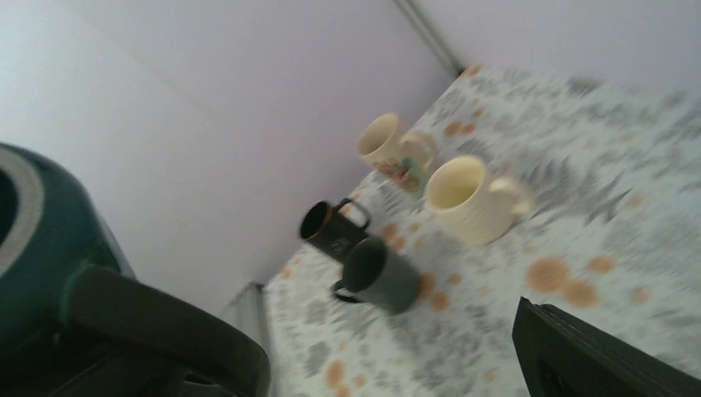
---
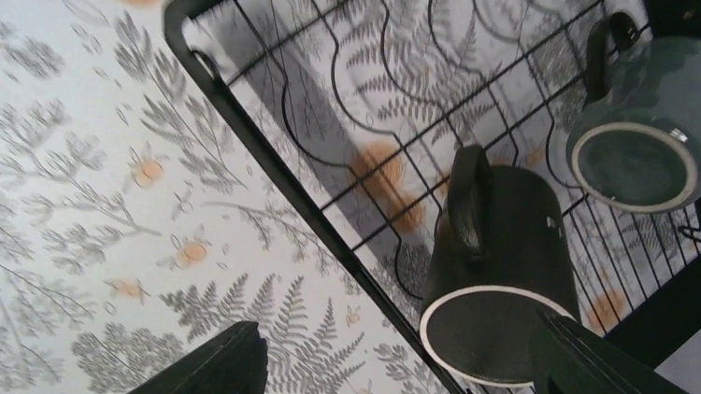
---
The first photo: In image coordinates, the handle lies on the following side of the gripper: right.
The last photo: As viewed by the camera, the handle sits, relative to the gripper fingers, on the right.
